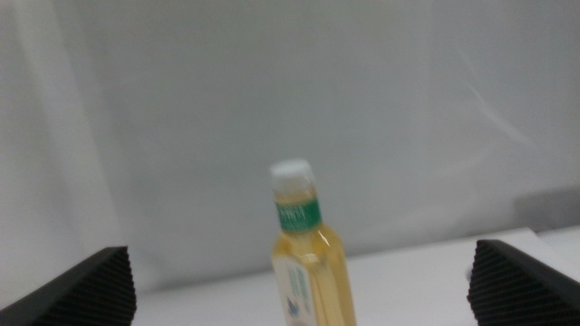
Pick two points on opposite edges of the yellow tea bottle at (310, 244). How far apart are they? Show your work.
True span ≈ 6.4 cm
Edges: (272, 251), (339, 239)
Span in pixels = √((339 - 272)² + (251 - 239)²) = 68 px
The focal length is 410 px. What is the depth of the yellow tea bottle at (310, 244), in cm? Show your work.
Distance = focal length · true span / span in pixels = 410 · 6.4 / 68 = 38.6 cm
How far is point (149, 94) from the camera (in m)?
0.554
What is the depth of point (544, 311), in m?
0.088
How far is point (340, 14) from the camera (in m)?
0.527
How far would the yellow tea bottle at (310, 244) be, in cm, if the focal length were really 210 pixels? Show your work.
Distance = focal length · true span / span in pixels = 210 · 6.4 / 68 = 19.8 cm
